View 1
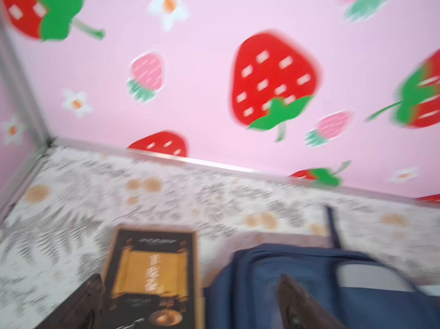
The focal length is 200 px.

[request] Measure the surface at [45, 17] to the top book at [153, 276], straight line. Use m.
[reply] Best guess: 0.433 metres.
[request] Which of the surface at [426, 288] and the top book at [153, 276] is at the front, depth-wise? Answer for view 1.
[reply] The top book at [153, 276], I think.
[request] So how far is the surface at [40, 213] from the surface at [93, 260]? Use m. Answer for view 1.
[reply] Around 0.133 metres.
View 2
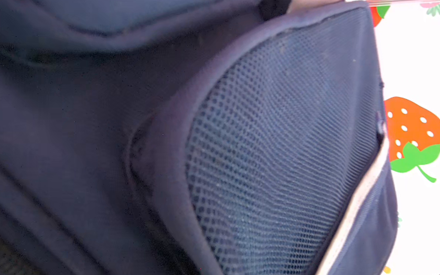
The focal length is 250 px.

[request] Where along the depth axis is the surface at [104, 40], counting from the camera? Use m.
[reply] The depth is 0.061 metres.
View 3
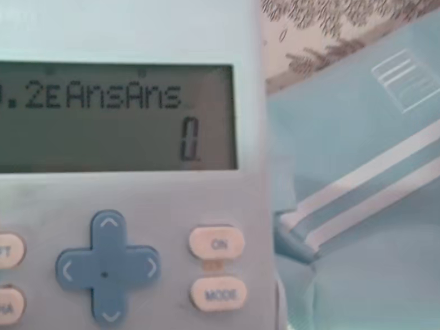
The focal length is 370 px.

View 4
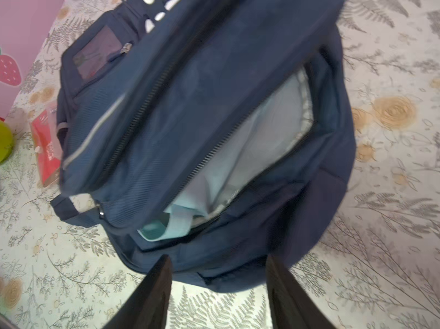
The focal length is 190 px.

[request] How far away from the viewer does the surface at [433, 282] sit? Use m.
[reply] Approximately 0.164 metres.
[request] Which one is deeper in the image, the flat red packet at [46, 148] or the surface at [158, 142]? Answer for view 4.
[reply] The flat red packet at [46, 148], it's more distant.
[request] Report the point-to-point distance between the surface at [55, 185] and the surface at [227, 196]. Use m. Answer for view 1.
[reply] It comes to 0.355 metres.
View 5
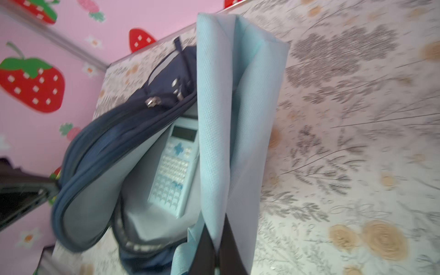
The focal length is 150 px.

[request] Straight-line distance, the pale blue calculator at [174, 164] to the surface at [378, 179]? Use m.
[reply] Roughly 0.294 metres in a straight line.
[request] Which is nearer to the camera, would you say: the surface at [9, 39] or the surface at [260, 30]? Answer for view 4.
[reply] The surface at [260, 30] is closer to the camera.
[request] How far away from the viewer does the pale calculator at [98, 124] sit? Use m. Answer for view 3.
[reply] It's about 0.072 metres away.
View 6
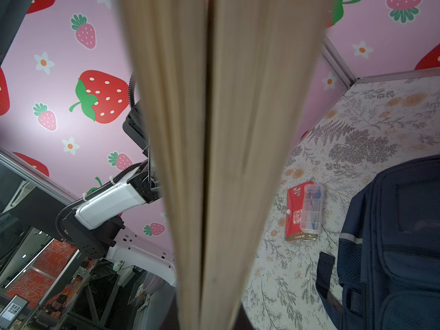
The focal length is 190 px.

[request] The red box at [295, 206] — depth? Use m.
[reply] Roughly 0.527 metres.
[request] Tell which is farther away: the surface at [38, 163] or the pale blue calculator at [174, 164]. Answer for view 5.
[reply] The surface at [38, 163] is farther.
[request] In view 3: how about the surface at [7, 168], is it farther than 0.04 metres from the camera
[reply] yes
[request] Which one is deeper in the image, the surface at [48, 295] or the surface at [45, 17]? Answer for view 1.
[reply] The surface at [45, 17] is further away.
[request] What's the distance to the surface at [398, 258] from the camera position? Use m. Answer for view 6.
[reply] The camera is 0.272 metres from the surface at [398, 258].
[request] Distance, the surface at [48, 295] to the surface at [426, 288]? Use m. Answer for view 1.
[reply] Best guess: 0.656 metres.
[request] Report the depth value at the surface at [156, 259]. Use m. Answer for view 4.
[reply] Roughly 0.158 metres from the viewpoint.
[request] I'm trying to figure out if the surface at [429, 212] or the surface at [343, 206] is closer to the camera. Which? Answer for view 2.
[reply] The closer one is the surface at [343, 206].
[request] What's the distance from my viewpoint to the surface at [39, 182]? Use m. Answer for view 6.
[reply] The camera is 0.643 metres from the surface at [39, 182].
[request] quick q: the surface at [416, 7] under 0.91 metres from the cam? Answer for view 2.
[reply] yes
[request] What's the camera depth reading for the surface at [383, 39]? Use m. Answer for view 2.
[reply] I'd estimate 0.689 metres.
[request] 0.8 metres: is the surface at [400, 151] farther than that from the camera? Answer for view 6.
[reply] no
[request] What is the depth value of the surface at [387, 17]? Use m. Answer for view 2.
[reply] 0.691 metres.
